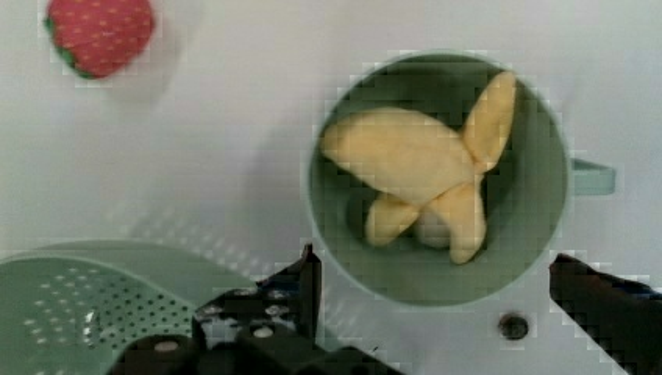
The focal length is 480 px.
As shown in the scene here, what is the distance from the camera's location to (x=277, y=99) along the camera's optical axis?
11.74 inches

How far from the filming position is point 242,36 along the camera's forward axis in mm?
302

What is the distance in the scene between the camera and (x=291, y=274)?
137 mm

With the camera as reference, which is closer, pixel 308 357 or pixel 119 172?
pixel 308 357

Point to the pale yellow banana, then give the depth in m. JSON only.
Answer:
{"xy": [406, 157], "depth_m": 0.240}

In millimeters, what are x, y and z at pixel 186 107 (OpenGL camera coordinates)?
(-93, 46, -297)

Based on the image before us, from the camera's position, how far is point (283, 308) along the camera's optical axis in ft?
0.378

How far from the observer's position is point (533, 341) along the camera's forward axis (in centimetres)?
28.9

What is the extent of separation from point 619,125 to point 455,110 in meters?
0.107

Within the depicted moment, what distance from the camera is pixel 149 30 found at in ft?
0.969

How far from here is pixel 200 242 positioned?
0.947ft

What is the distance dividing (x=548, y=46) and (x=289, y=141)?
0.562ft

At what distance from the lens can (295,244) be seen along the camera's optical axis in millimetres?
289

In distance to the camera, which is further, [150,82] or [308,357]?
[150,82]

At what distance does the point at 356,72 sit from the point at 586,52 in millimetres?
143

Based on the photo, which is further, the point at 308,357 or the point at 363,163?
the point at 363,163

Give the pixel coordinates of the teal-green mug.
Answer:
(436, 277)

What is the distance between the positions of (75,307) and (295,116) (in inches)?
6.44

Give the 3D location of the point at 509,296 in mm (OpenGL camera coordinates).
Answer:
(103, -68, -291)
